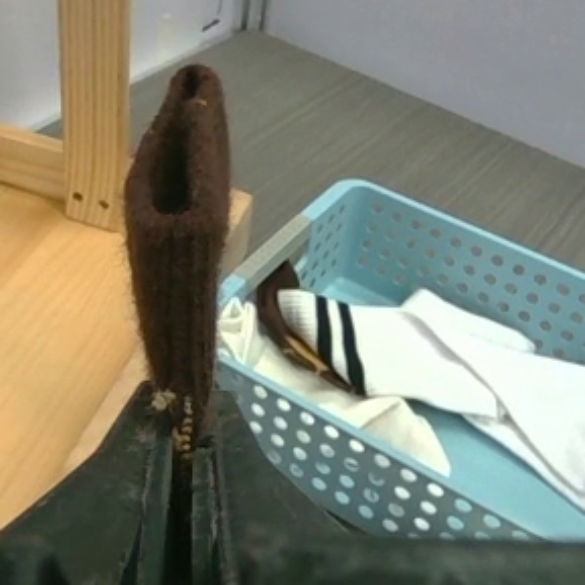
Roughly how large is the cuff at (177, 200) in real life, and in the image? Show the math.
Physical size ≈ 4.8 cm
Opposite edges: (159, 388), (191, 64)
Apparent size = √((191 − 159)² + (388 − 64)²) = 326 px
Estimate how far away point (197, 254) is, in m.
0.105
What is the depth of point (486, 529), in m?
0.422
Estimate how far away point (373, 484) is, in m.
0.453
